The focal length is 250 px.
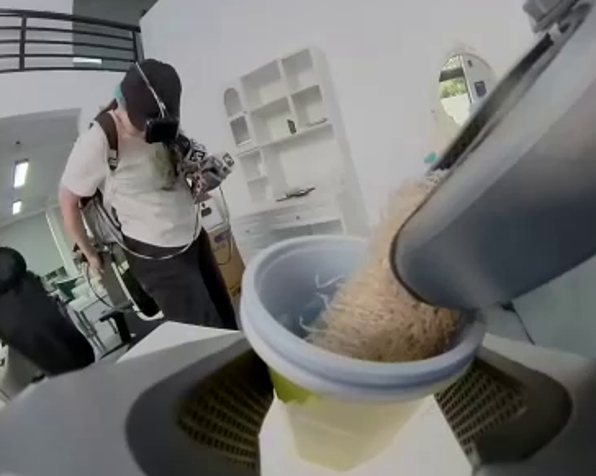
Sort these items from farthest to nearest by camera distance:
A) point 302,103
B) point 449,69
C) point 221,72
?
point 221,72, point 302,103, point 449,69

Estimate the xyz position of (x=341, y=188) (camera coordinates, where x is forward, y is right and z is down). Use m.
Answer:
(1.823, 0.323, -0.373)

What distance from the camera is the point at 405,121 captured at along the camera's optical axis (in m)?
1.696

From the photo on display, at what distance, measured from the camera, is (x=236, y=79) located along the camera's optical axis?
6.459 feet

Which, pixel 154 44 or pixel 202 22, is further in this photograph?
pixel 154 44

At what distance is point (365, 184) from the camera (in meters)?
2.046

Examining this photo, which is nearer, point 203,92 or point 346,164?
point 346,164

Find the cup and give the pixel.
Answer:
(351,427)

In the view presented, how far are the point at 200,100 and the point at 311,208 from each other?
6.522ft

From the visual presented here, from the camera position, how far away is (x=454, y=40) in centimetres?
126.6

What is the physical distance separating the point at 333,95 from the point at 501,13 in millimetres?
1541

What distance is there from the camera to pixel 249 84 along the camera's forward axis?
79.84 inches

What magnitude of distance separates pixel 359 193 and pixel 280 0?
199.1cm

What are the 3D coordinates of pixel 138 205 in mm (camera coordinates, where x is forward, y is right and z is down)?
(837, -574, -105)

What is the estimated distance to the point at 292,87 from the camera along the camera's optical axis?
1.890 m

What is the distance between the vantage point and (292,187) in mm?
2380

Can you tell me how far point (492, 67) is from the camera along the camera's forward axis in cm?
121.2

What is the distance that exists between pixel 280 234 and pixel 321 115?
3.495 ft
